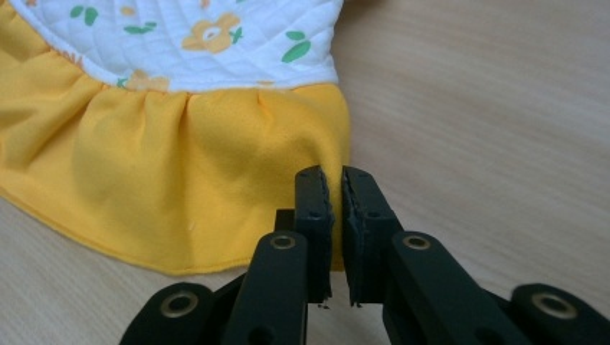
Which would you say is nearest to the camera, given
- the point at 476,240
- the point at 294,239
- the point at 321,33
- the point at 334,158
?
the point at 294,239

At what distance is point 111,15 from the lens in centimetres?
16.8

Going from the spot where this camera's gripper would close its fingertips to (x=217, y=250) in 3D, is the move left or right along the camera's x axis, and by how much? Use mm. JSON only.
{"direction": "left", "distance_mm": 39}

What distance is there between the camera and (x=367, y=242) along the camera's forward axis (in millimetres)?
74

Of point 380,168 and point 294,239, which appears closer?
point 294,239

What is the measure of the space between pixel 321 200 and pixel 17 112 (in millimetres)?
157

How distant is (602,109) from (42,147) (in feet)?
0.846

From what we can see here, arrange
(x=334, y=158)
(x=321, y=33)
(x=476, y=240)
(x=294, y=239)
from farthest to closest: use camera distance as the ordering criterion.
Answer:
(x=321, y=33), (x=476, y=240), (x=334, y=158), (x=294, y=239)

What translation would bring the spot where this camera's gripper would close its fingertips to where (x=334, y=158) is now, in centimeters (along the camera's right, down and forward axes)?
(0.1, -1.1, -1.4)

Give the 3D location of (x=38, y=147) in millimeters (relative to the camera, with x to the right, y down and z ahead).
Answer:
(-122, -11, 142)

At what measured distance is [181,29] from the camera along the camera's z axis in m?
0.165

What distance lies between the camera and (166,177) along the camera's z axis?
110 mm

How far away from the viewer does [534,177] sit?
0.429 feet

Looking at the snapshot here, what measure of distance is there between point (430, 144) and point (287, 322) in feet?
0.384

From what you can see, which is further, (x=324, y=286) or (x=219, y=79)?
(x=219, y=79)

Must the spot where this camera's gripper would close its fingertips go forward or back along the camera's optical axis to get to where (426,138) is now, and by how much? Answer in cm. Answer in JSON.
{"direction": "forward", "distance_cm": 3.2}

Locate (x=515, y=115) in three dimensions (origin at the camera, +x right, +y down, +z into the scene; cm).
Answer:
(9.8, -2.6, 14.5)

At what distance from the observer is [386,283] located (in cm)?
7.4

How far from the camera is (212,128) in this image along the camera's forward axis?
0.109 meters

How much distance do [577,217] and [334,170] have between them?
10.2 cm

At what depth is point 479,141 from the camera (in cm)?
14.1

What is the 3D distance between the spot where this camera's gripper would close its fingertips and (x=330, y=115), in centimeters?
2.7

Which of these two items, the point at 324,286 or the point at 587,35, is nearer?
the point at 324,286

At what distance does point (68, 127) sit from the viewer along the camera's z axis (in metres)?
0.148

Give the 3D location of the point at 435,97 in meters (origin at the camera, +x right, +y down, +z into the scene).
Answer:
(0.065, -0.037, 0.154)

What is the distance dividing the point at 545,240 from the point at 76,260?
0.190m

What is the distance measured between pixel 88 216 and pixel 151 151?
0.130 feet
